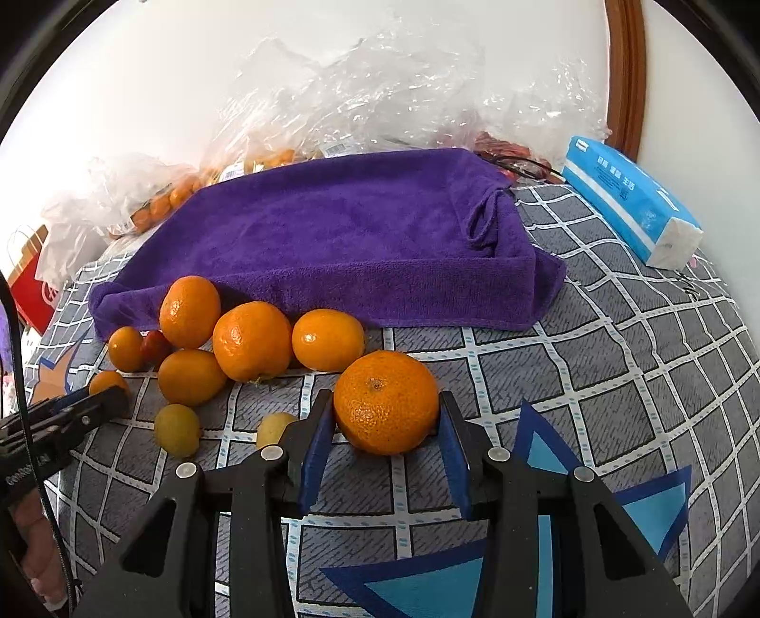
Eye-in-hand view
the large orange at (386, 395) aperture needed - 4 cm
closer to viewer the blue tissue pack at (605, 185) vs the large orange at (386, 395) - The large orange
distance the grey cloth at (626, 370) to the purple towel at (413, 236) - 17 cm
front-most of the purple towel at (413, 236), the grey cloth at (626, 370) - The grey cloth
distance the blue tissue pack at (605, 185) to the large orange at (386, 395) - 27 cm
